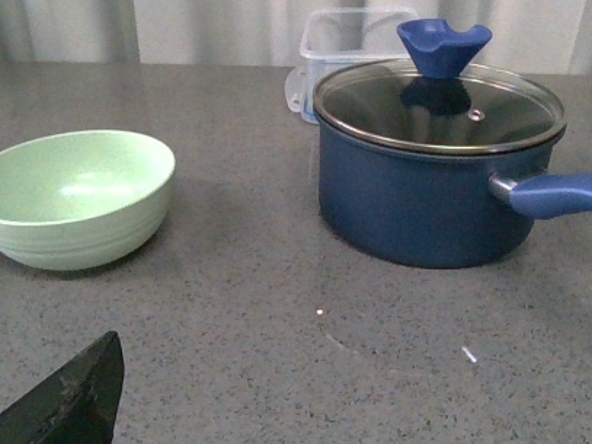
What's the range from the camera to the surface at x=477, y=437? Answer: 10.6 inches
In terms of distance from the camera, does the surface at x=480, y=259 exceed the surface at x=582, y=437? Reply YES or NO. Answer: YES
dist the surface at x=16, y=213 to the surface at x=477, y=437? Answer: 12.9 inches
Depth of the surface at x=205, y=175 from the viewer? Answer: 19.7 inches
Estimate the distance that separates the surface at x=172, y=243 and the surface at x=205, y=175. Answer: 4.2 inches
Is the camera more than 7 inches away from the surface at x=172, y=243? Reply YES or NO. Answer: YES
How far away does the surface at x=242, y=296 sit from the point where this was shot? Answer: 14.1 inches
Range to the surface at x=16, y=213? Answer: 15.9 inches
